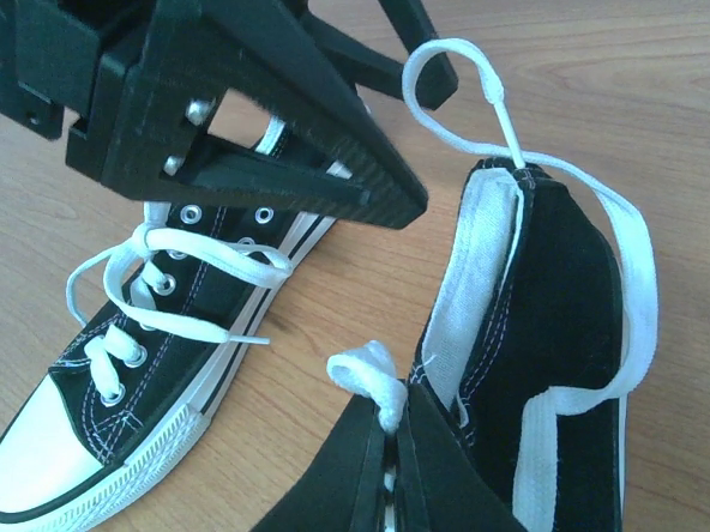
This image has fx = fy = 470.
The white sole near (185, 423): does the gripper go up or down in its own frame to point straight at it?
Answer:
down
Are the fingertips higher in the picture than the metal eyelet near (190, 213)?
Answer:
no
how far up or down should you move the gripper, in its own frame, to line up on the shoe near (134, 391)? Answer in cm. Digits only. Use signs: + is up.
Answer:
-6.8
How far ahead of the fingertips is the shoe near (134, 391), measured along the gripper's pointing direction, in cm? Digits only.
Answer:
7.6
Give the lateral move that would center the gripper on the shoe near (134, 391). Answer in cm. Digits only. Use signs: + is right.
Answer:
-10.7
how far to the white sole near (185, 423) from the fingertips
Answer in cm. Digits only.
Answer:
14.3
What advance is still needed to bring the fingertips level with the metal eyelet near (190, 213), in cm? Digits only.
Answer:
13.3
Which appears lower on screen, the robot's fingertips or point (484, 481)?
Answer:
point (484, 481)
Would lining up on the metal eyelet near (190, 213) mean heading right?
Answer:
no
